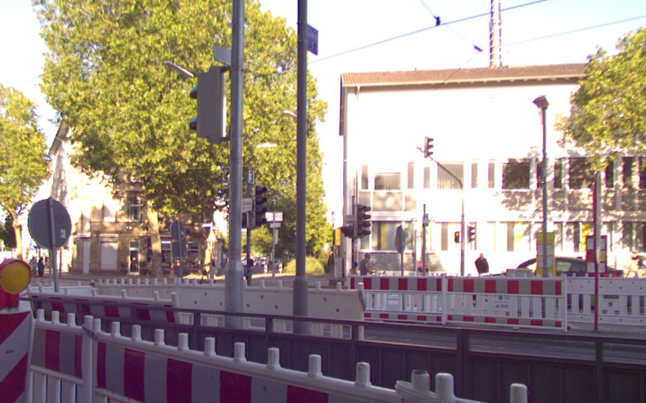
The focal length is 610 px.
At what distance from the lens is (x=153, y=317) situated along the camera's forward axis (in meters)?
5.10

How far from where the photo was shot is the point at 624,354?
10378 millimetres

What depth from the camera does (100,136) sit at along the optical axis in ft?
114

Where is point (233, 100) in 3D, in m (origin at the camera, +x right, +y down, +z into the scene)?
(-0.73, -0.80, 4.94)

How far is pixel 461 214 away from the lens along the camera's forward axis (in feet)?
128

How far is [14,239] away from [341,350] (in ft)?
242

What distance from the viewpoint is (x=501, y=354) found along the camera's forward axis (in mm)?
10211

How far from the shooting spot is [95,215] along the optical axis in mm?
51015

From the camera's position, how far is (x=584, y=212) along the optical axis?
39060 millimetres

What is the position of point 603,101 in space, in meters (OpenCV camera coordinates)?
(11.84, -4.09, 29.07)

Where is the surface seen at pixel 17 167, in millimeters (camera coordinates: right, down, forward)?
(-28238, -3241, 52590)

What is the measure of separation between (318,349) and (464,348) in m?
2.89

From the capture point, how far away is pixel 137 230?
51281 millimetres

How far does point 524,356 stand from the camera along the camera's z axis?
32.9 ft

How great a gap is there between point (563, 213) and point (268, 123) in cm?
2013

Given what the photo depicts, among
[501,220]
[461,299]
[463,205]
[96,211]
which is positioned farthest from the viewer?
[96,211]

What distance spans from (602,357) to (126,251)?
151 ft

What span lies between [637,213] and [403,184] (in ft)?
43.4

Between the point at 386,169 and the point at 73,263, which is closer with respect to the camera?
the point at 386,169

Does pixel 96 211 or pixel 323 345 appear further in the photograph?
pixel 96 211

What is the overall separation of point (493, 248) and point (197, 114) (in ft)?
119

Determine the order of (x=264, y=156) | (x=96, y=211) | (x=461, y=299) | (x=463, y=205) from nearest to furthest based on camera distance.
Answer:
(x=461, y=299)
(x=463, y=205)
(x=264, y=156)
(x=96, y=211)

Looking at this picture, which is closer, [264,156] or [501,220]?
[501,220]
